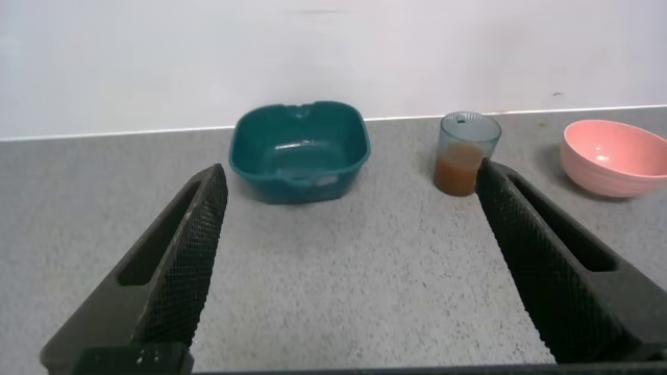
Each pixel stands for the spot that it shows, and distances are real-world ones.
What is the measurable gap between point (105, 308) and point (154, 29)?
66.3cm

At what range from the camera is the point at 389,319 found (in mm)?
383

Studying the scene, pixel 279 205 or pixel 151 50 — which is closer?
pixel 279 205

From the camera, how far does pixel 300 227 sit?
0.494 metres

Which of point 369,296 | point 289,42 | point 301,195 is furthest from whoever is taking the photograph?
point 289,42

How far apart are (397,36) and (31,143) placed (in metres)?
0.778

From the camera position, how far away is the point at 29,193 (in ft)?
1.897

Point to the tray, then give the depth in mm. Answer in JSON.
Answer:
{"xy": [300, 151], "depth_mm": 628}

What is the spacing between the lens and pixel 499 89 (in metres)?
0.676

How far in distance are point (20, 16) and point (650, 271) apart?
1.028 meters

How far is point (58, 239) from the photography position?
49.5 cm

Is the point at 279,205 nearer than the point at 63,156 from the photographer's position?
Yes

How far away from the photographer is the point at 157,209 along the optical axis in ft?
1.750

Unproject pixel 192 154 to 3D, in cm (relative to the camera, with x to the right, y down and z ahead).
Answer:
(-25.8, -6.1, 64.4)

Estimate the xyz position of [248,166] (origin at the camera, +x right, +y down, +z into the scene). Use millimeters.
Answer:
(-129, -33, 553)

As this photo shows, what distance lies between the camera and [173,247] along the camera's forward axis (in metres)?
0.081

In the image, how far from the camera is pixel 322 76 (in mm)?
656

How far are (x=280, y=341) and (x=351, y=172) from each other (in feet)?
0.754
